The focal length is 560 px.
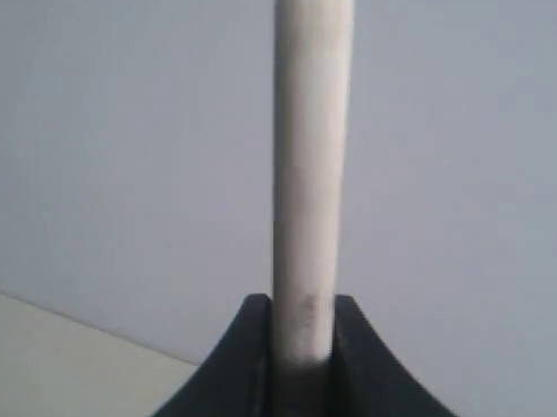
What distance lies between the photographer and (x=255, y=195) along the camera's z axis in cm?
36.1

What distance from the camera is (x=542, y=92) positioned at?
0.872 ft

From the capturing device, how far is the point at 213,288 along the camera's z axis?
42.9 cm

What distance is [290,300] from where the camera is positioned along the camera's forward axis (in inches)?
3.45

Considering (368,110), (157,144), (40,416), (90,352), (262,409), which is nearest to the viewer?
(262,409)

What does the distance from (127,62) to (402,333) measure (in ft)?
0.831

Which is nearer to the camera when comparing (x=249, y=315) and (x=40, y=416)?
(x=249, y=315)

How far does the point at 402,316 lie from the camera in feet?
1.240

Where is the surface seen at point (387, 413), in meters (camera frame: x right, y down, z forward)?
(0.014, 0.027, 0.076)

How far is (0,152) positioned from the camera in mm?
430

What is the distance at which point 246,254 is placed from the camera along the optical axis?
39.5 centimetres

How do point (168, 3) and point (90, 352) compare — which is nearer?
point (168, 3)

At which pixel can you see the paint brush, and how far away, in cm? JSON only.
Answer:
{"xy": [314, 101], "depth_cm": 7.5}

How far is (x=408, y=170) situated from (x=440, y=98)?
0.154 ft

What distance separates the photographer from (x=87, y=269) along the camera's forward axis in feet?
1.548

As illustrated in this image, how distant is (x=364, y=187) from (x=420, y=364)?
149 millimetres

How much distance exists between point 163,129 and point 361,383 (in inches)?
11.77

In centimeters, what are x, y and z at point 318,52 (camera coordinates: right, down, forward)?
(0.5, -2.1, 7.2)
